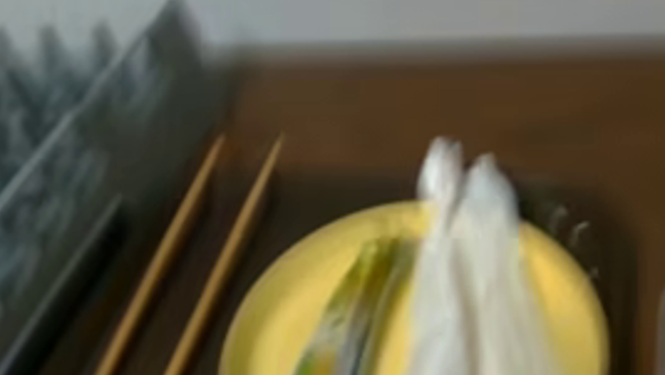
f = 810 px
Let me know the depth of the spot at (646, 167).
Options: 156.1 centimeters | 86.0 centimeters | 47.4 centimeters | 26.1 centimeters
47.4 centimeters

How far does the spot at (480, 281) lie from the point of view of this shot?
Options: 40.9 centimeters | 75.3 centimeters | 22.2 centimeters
40.9 centimeters

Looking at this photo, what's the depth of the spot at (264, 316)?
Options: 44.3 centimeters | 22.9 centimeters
44.3 centimeters

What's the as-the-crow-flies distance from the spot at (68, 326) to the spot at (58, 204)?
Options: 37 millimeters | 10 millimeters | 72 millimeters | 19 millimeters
72 millimeters

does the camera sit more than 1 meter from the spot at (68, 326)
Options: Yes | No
No

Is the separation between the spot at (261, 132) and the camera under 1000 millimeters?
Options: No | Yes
Yes

